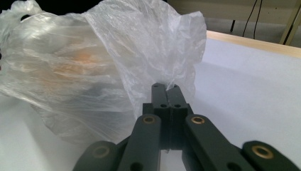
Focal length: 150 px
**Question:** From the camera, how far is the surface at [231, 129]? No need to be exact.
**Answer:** 21 centimetres

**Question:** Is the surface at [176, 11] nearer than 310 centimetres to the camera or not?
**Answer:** yep

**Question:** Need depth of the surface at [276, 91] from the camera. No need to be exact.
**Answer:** 24 centimetres

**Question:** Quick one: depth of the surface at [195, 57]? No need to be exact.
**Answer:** 16 centimetres

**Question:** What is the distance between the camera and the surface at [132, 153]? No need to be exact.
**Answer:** 5 centimetres

